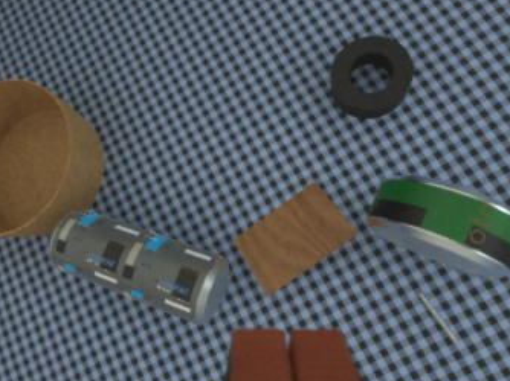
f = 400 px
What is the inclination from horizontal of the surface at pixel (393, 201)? 53°
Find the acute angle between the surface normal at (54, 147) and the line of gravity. 0°
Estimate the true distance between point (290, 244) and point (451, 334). 0.12 meters
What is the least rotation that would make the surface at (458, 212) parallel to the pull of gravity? 87°
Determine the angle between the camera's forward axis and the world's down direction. 15°
